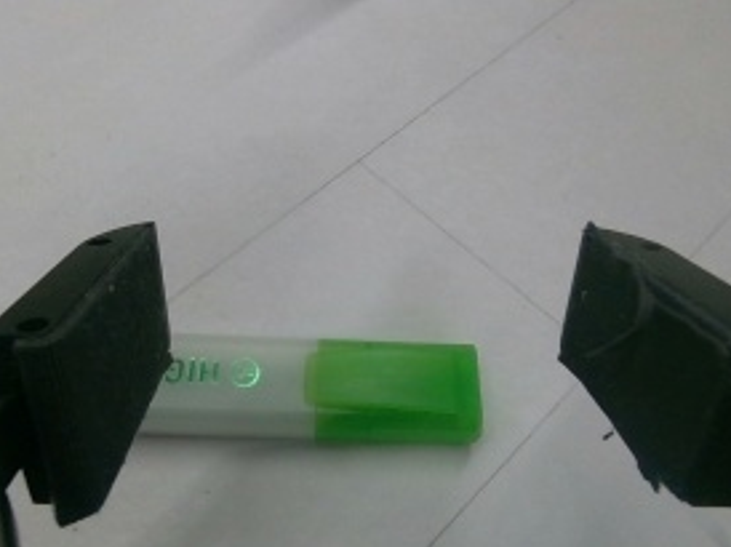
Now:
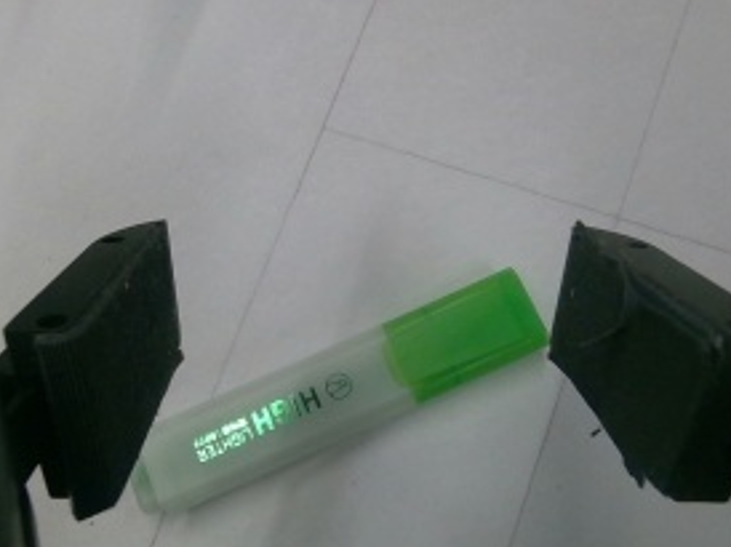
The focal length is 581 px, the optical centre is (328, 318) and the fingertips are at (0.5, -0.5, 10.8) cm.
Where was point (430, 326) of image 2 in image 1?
[366, 362]
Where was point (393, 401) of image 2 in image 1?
[294, 415]
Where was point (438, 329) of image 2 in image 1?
[372, 368]
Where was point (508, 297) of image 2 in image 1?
[456, 369]
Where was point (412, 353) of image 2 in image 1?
[334, 377]
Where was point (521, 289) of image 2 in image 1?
[474, 366]
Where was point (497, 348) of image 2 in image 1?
[426, 411]
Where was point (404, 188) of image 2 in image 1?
[406, 240]
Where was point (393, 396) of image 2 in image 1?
[296, 410]
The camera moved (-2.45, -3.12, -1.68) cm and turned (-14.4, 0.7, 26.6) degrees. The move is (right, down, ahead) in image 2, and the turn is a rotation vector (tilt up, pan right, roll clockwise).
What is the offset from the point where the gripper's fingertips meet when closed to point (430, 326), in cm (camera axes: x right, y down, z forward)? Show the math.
In image 1: (366, 362)
Lens distortion: small
Without the rotation = (366, 362) rotated by (14.4, -0.7, -26.6) degrees = (342, 200)
Parallax in y = 200 - 326 = -126 px
Pixels from centre = 200 - 318 = -118 px
Depth = (focal length × move down - pixels from centre × move ahead) / parallax = (581 × (-3.12) - (-118) × (-1.68)) / (-126) = (-1812.72 - 198.24) / (-126) = -2010.96 / (-126) = 16.0 cm
Right of the camera = (x - centre x) × depth / focal length = (430 - 328) × 16.0 / 581 = 2.8 cm
Down from the camera = (y - centre y) × depth / focal length = (326 - 318) × 16.0 / 581 = 0.2 cm
Offset = (right, down, depth) - fingertips = (2.8, 0.2, 16.0) - (0.5, -0.5, 10.8) = (2.3, 0.7, 5.2) cm
Would the fingertips close on that exact spot? no
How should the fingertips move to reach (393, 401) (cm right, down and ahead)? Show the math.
In image 1: (294, 415)
Lens distortion: small
Without the rotation = (294, 415) rotated by (14.4, -0.7, -26.6) degrees = (301, 280)
Parallax in y = 280 - 401 = -121 px
Pixels from centre = 280 - 318 = -38 px
Depth = (focal length × move down - pixels from centre × move ahead) / parallax = (581 × (-3.12) - (-38) × (-1.68)) / (-121) = (-1812.72 - 63.84) / (-121) = -1876.56 / (-121) = 15.5 cm
Right of the camera = (x - centre x) × depth / focal length = (393 - 328) × 15.5 / 581 = 1.7 cm
Down from the camera = (y - centre y) × depth / focal length = (401 - 318) × 15.5 / 581 = 2.2 cm
Offset = (right, down, depth) - fingertips = (1.7, 2.2, 15.5) - (0.5, -0.5, 10.8) = (1.2, 2.7, 4.7) cm
Would the fingertips close on that exact spot? no
